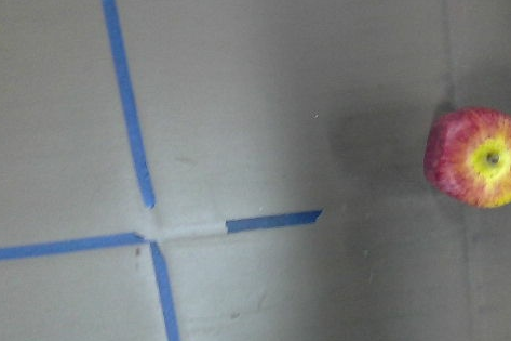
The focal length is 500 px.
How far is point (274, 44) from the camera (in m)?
0.359
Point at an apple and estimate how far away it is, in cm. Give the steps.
Position in the image: (481, 152)
Endpoints: (469, 203), (490, 108)
Size in the image = √((490 - 469)² + (203 - 108)²) = 97 px
Physical size ≈ 6.1 cm
Distance = focal length · physical size / size in the image = 500 · 6.1 / 97 = 31.4 cm
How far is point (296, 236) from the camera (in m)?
0.384
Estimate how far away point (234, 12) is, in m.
0.355
